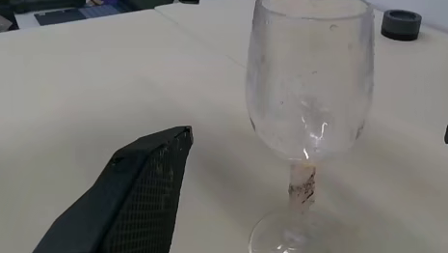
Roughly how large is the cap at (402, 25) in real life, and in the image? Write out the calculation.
Actual size ≈ 6.1 cm
Edges: (382, 21), (419, 29)
Size in the image = √((419 − 382)² + (29 − 21)²) = 38 px
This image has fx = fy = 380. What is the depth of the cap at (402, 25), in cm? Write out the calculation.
Distance = focal length × actual size ÷ size in the image = 380 × 6.1 ÷ 38 = 61.0 cm
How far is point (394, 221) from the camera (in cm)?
29.3
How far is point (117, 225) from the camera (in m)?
0.061
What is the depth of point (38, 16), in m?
0.959
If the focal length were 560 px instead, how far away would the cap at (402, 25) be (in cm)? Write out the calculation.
Distance = focal length × actual size ÷ size in the image = 560 × 6.1 ÷ 38 = 89.9 cm
